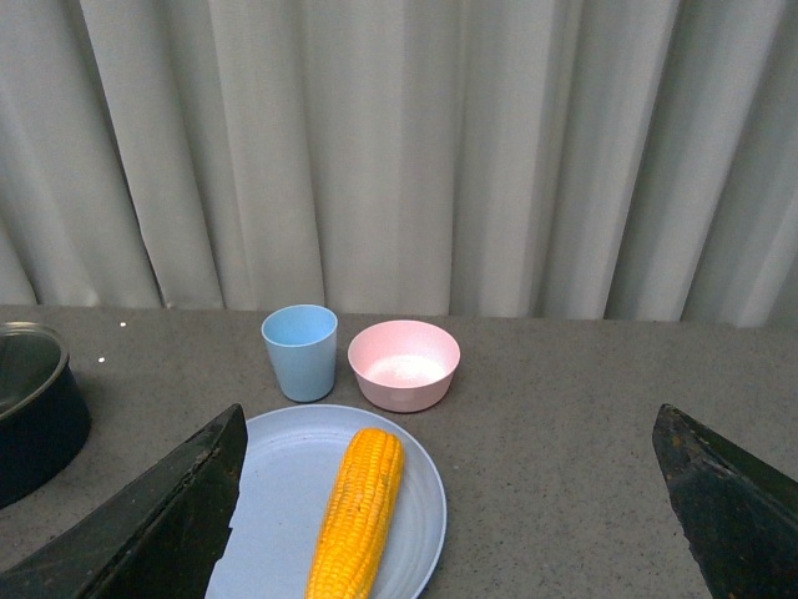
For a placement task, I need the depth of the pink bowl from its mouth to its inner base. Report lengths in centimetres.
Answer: approx. 4.2 cm
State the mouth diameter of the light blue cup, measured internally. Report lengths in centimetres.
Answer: approx. 7.0 cm
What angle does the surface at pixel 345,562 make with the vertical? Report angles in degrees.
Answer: approx. 72°
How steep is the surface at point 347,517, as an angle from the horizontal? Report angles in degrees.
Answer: approx. 6°
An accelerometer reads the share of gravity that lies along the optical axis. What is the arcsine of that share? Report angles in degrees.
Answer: approx. 30°
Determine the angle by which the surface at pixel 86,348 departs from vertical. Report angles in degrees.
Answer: approx. 90°
